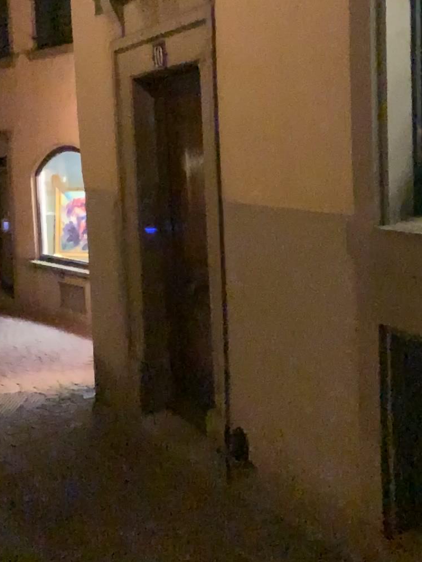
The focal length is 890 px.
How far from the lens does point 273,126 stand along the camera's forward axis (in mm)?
4036

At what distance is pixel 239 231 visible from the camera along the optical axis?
4511 millimetres

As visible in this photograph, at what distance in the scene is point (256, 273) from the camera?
14.3 ft

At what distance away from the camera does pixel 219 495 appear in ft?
15.0

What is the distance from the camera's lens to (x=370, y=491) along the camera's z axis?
3.60 metres

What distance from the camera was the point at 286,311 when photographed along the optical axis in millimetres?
4135

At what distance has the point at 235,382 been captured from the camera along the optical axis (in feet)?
15.7

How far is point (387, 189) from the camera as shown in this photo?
332 cm

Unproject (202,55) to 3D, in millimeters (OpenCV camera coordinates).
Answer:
(-47, -1192, 4668)

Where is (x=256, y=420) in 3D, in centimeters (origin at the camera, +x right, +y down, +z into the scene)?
(23, 71, 459)

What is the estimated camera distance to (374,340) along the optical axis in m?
3.45
